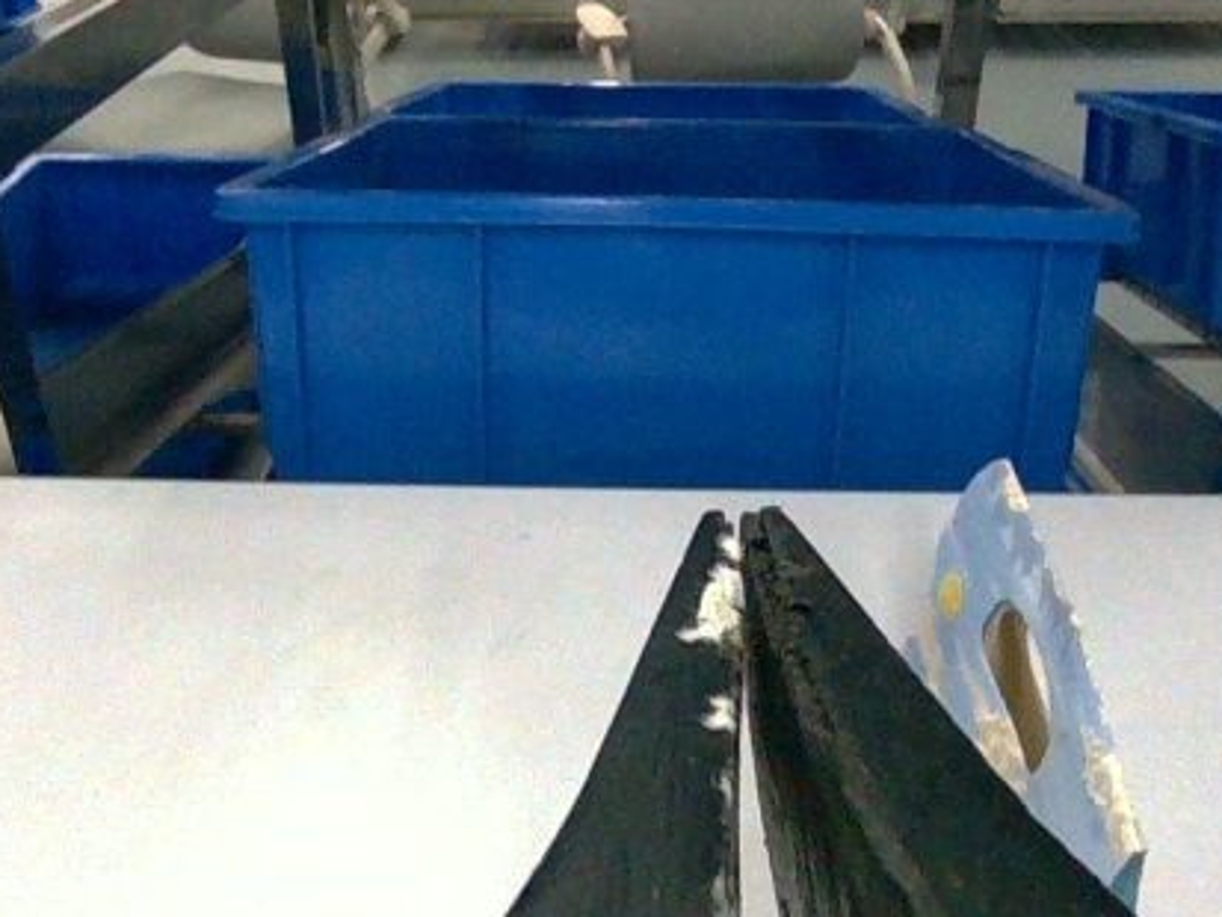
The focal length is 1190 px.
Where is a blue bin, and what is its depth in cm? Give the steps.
Position in the image: (850, 341)
Edge pixels: (257, 295), (1091, 312)
Size in pixels = √((1091 − 257)² + (312 − 295)²) = 834 px
Physical size ≈ 43.3 cm
Distance = focal length × physical size ÷ size in pixels = 1190 × 43.3 ÷ 834 = 61.8 cm
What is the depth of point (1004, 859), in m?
0.06
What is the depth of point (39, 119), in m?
0.72
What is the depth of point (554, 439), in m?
0.64
